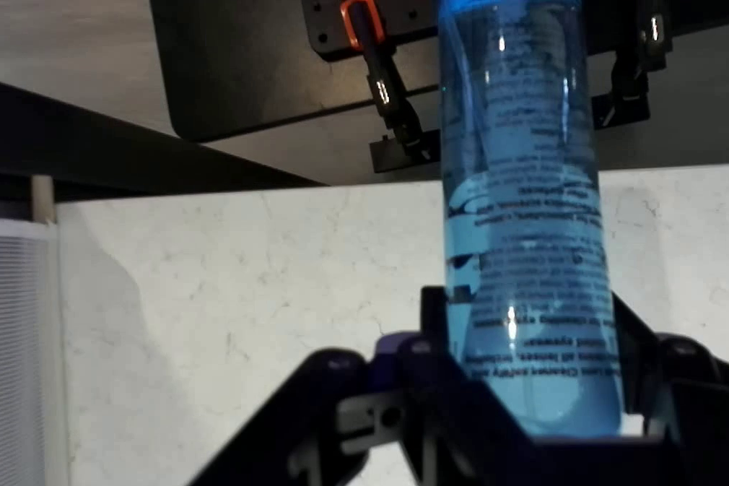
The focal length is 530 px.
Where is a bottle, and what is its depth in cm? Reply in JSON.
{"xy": [527, 284], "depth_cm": 13.3}
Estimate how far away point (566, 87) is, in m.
0.15
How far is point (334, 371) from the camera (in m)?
0.11
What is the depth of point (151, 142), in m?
0.53
